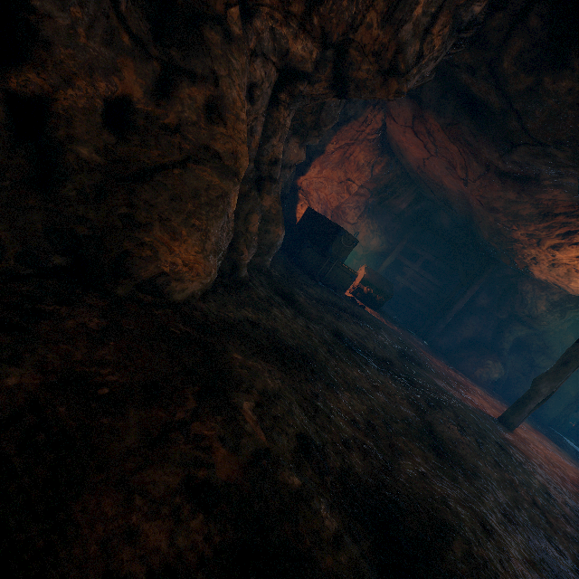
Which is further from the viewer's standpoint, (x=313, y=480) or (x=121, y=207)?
(x=121, y=207)

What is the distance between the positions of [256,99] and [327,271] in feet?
20.0

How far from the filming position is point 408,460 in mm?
2658

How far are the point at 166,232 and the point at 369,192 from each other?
12.4m

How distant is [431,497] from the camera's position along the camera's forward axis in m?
2.20

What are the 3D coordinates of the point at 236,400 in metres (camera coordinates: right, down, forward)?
(-0.33, 0.69, 1.81)

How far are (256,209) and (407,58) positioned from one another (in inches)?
107

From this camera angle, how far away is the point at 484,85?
186 inches

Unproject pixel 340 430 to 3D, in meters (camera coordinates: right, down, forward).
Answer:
(0.43, 1.17, 2.41)

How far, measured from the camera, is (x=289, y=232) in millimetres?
10000

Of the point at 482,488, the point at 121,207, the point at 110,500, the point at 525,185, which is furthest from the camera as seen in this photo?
the point at 525,185

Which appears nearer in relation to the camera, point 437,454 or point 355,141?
point 437,454

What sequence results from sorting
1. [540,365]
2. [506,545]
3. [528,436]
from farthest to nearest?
[540,365], [528,436], [506,545]

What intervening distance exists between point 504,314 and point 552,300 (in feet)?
5.96

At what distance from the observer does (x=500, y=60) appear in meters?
4.17

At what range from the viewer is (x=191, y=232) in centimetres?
238

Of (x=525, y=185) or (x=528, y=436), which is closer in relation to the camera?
(x=525, y=185)

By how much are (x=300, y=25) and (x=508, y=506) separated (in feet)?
18.8

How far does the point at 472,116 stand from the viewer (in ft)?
19.1

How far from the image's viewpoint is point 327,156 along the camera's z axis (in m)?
11.0

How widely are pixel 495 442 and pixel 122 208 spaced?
19.2 feet

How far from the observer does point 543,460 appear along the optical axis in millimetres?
6473

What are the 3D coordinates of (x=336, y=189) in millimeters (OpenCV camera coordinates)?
(2053, -4322, 12516)
